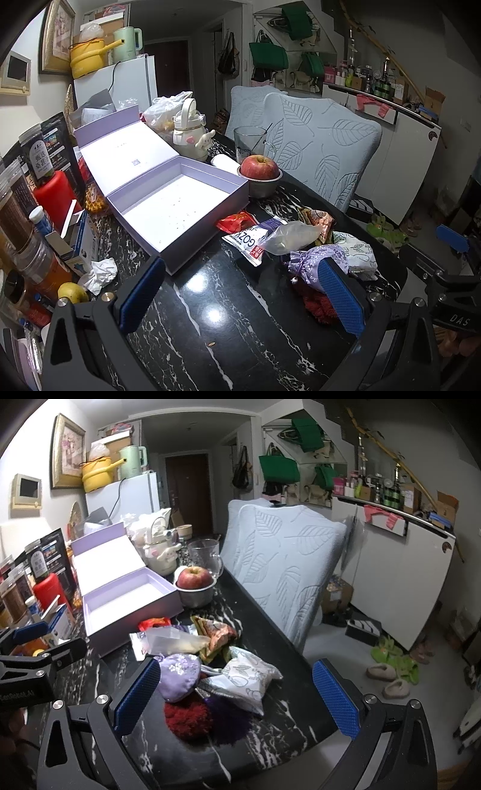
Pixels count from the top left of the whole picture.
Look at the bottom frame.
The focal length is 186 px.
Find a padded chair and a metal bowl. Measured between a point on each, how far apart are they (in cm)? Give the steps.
Padded chair: pixel (279, 567), depth ≈ 52.3 cm
Metal bowl: pixel (196, 599), depth ≈ 39.0 cm
Offset across the image ≈ 23.1 cm
Depth offset = 52.3 - 39.0 = 13.3 cm
Distance = √(offset across the image² + depth offset²) = √(23.1² + 13.3²) = 26.7 cm
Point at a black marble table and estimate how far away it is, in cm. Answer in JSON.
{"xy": [286, 724], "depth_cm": 19.9}
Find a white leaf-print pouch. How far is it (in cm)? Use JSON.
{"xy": [249, 675], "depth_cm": 21.5}
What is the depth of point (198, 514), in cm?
361.0
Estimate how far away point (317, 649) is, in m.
1.217
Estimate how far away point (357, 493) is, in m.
1.112
